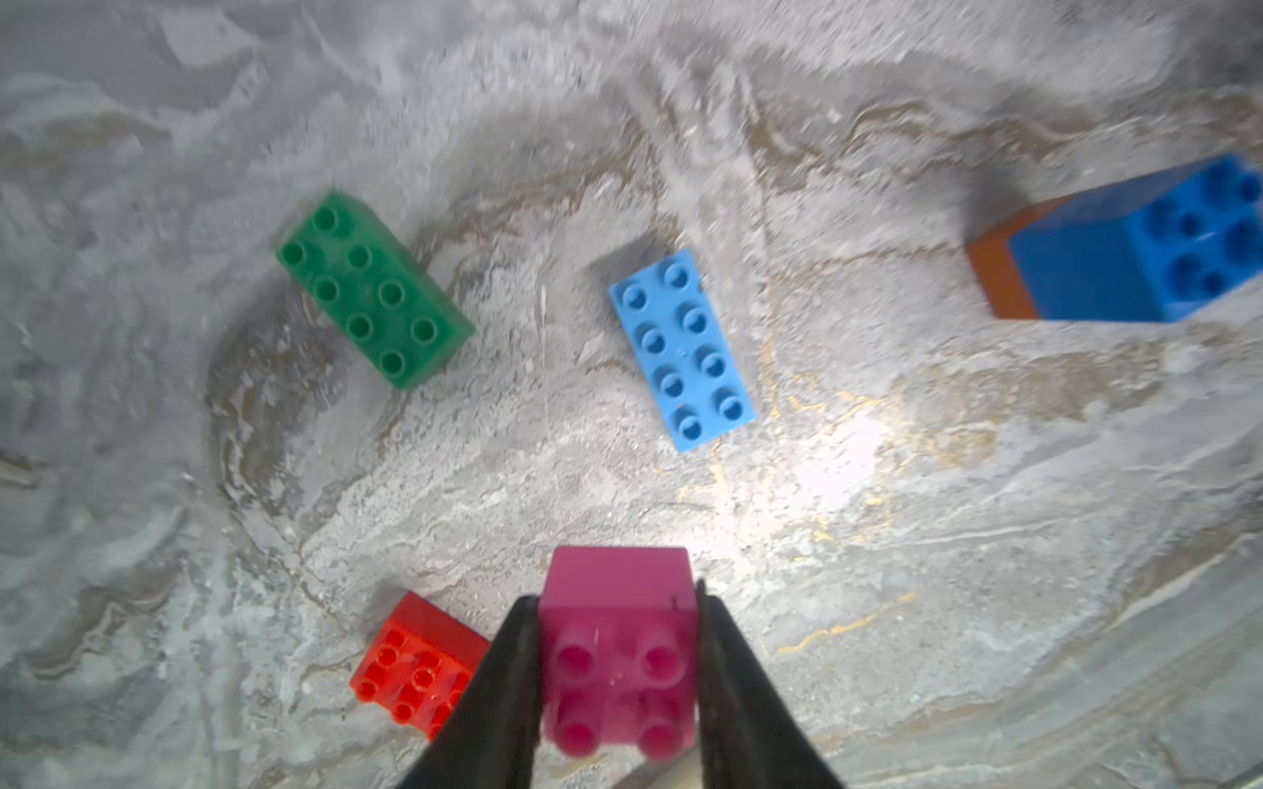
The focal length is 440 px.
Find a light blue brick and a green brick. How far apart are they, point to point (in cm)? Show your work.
Light blue brick: pixel (682, 350), depth ≈ 15.9 cm
Green brick: pixel (373, 290), depth ≈ 15.7 cm
Offset in the image plane ≈ 11.2 cm
Depth offset = 15.9 − 15.7 = 0.2 cm
Straight-line distance = √(offset in the image plane² + depth offset²) = √(11.2² + 0.2²) = 11.2 cm
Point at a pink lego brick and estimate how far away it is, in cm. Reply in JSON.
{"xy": [619, 649], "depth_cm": 8.1}
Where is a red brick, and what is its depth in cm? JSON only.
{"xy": [412, 665], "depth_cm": 17.2}
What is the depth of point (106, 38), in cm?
16.5
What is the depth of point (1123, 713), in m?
0.194
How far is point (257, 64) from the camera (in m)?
0.166
